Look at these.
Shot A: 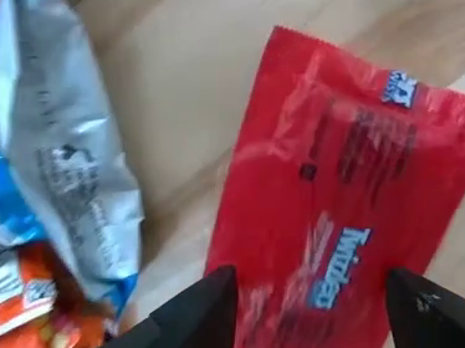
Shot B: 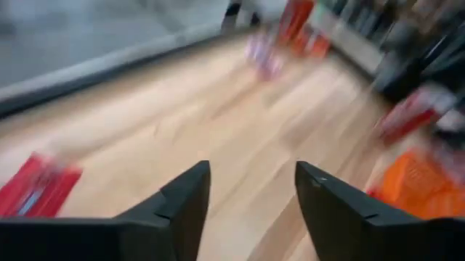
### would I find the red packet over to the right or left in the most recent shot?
left

